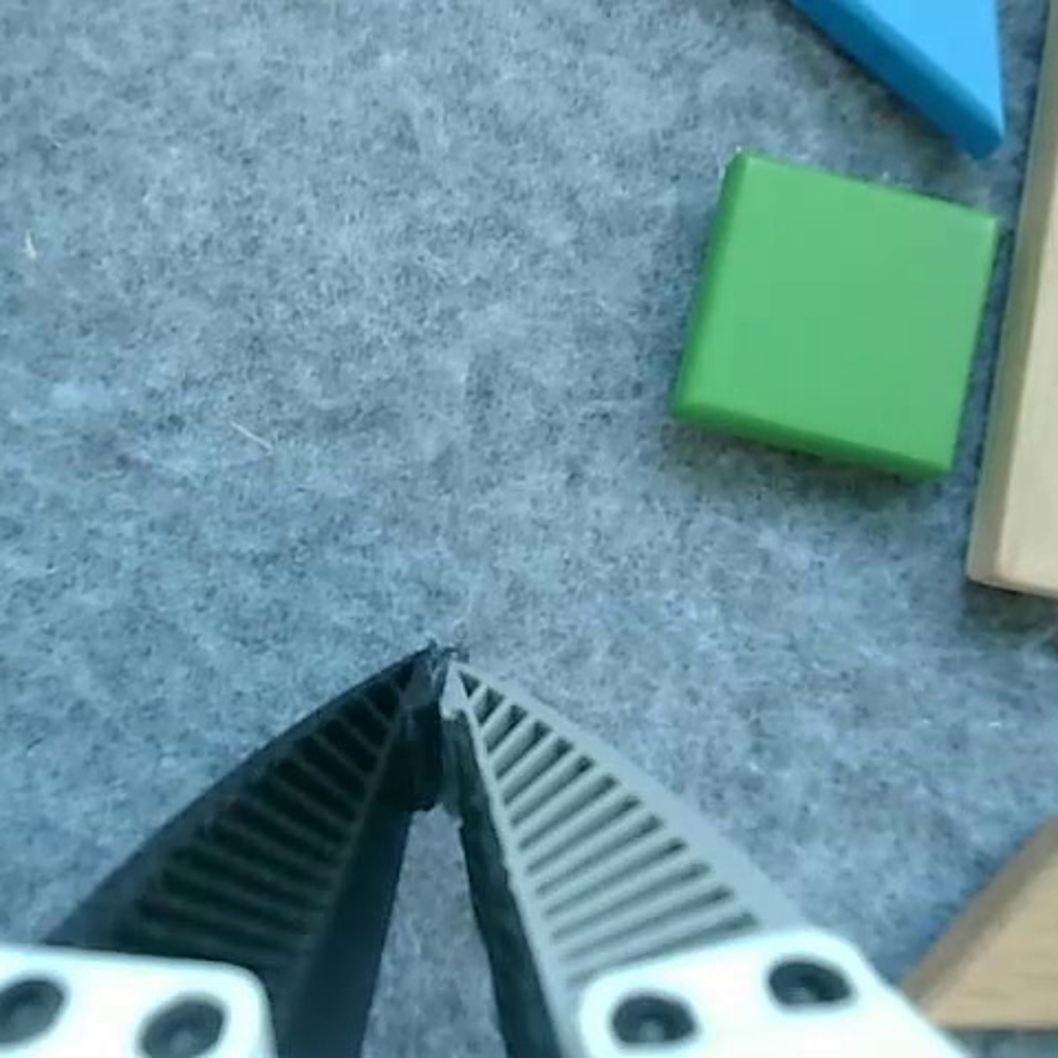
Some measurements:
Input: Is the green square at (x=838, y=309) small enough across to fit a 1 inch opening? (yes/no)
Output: no
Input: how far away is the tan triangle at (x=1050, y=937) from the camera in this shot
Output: About 12.0 centimetres.
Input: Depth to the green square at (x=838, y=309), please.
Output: 12.6 centimetres.
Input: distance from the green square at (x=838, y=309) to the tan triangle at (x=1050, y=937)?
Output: roughly 8.1 centimetres
